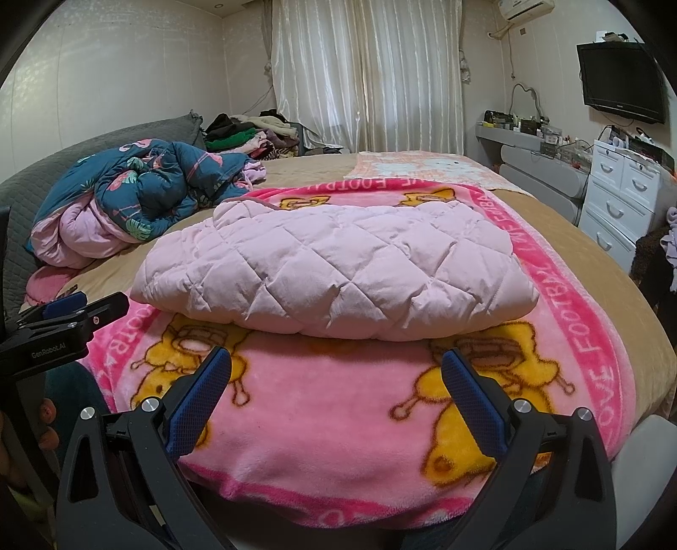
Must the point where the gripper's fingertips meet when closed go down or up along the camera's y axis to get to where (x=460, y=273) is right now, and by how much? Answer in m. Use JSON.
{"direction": "up", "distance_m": 0.041}

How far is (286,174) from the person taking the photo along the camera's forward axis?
4.413ft

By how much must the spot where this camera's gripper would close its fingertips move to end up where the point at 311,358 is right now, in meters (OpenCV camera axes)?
(-0.031, 0.058, 0.165)

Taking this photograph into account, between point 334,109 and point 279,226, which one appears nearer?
point 279,226

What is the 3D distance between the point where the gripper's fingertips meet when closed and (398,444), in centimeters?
15.4

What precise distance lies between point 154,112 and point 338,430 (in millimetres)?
2521

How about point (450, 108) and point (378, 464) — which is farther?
point (450, 108)

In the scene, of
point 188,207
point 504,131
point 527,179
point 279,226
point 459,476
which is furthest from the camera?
point 504,131

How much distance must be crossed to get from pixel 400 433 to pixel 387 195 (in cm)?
71.4

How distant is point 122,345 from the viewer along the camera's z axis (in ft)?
1.053

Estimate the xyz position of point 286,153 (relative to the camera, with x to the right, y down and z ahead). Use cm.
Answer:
(-51.7, -127.5, 241.3)

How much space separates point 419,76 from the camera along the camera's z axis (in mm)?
2104

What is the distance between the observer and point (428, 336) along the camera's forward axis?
0.264 m

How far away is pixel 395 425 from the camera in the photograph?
219 millimetres

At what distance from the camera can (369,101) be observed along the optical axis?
2.346m

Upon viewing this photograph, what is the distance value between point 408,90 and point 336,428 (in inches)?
120.94

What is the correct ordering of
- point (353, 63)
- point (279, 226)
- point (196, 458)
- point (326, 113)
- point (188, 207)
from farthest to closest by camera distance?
point (326, 113)
point (353, 63)
point (188, 207)
point (279, 226)
point (196, 458)

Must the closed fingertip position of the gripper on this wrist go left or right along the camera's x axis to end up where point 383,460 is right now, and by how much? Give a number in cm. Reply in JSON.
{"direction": "right", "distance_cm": 4.2}

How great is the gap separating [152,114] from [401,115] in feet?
8.201

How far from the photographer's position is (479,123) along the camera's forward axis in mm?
2290

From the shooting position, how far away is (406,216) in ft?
1.202

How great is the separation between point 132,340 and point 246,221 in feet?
0.979

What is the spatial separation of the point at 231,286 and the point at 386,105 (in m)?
2.885

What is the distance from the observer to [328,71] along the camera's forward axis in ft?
7.209

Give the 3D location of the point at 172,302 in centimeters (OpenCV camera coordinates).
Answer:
(-22.7, 3.4, 30.8)

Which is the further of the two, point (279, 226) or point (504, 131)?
point (504, 131)

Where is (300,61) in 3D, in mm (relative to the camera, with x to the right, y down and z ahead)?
(-409, -2430, 2135)
